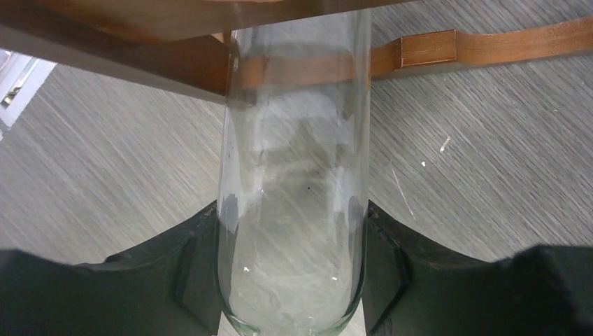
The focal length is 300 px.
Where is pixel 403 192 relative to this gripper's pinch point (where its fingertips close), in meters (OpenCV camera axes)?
(0.073, -0.003, 0.050)

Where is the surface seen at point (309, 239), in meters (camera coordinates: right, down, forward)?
(0.005, 0.025, 0.107)

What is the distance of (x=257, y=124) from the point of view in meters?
0.12

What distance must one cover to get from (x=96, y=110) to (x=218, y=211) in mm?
185

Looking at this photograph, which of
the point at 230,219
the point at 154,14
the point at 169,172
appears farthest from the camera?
the point at 169,172

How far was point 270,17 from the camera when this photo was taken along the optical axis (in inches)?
3.28

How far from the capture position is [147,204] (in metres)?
0.24

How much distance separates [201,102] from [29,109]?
155 millimetres

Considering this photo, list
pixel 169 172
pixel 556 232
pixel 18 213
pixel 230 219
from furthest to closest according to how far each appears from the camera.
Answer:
1. pixel 18 213
2. pixel 169 172
3. pixel 556 232
4. pixel 230 219

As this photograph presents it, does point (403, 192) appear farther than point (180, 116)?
No

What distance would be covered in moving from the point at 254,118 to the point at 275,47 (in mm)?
29

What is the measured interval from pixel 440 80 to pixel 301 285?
6.06 inches

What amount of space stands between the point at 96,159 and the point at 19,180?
82 millimetres

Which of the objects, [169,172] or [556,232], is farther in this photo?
[169,172]

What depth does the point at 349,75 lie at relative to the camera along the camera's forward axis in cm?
11.9

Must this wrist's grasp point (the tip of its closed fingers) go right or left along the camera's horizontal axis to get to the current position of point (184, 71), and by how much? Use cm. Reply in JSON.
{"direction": "left", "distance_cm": 4.2}

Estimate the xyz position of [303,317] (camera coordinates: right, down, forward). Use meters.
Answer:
(0.003, 0.050, 0.102)

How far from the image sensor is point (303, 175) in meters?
0.11

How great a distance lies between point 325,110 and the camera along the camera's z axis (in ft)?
0.38

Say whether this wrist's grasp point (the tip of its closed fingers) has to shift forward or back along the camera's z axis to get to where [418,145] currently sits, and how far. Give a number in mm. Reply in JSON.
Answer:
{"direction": "forward", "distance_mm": 44}

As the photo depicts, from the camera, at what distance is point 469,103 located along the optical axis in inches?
7.29

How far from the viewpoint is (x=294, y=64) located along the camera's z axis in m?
0.12

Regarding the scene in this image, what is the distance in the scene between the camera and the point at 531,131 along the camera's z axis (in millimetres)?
180

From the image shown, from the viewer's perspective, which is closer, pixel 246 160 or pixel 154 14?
pixel 154 14

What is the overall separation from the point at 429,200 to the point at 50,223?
1.004 ft

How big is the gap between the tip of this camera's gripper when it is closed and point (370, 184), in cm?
7.5

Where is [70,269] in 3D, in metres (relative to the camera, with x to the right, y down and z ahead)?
(-0.025, 0.011, 0.033)
